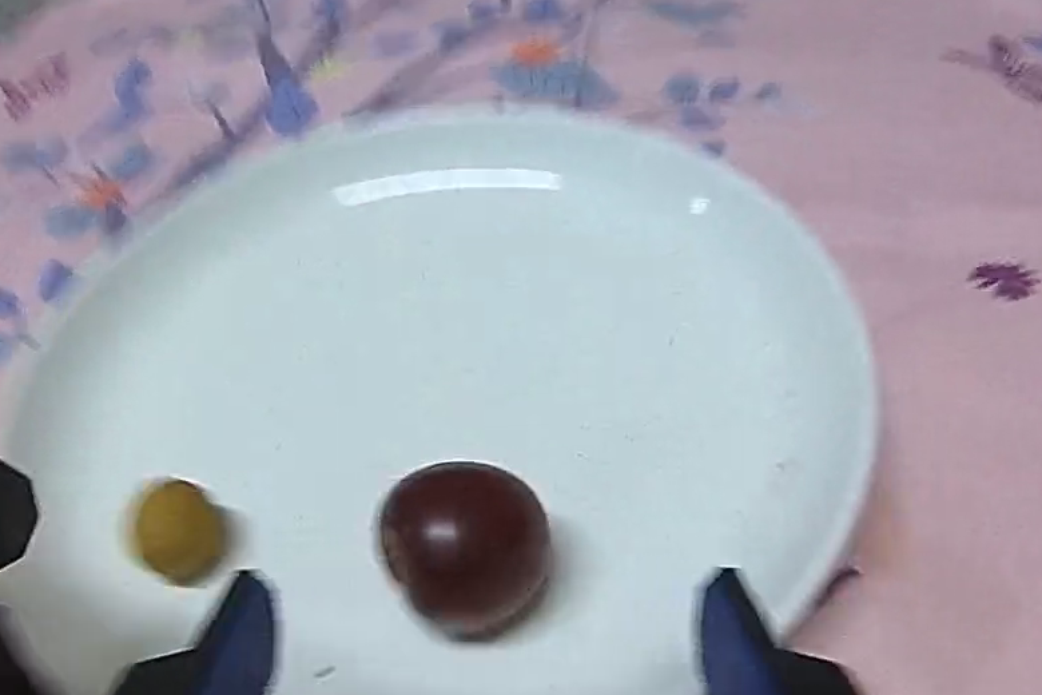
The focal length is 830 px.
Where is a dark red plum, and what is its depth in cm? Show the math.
Location: (466, 543)
Endpoints: (421, 469), (516, 620)
Size in the image = sqrt((516 - 421)^2 + (620 - 469)^2) = 178 px
True size: about 3.9 cm
Distance = focal length * true size / size in the image = 830 * 3.9 / 178 = 18.2 cm
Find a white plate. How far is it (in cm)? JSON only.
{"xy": [620, 296], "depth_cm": 26.1}
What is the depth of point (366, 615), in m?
0.196
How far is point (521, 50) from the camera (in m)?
0.399
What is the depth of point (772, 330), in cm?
23.0
